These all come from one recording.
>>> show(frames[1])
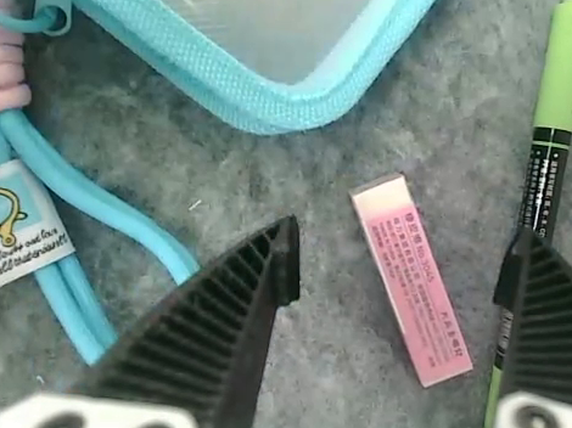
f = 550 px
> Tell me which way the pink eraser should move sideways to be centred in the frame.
left
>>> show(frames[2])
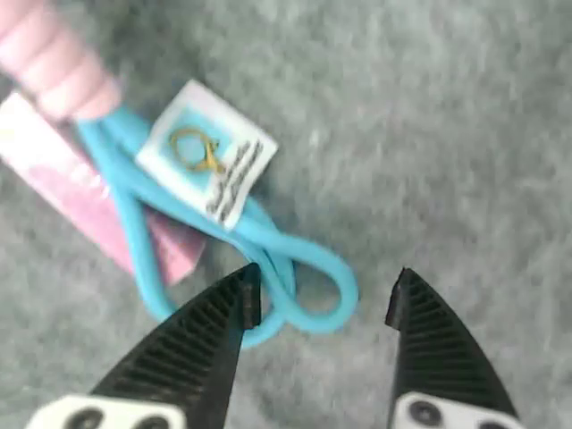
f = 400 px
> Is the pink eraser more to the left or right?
left
